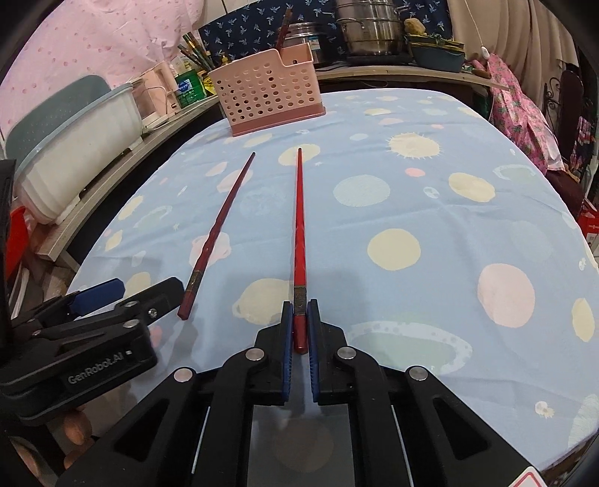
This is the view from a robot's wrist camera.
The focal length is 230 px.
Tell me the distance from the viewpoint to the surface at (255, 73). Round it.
approx. 30 cm
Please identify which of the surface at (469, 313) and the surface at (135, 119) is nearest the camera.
the surface at (469, 313)
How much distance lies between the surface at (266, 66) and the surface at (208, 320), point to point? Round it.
approx. 39 cm
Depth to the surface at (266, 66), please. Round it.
approx. 30 cm
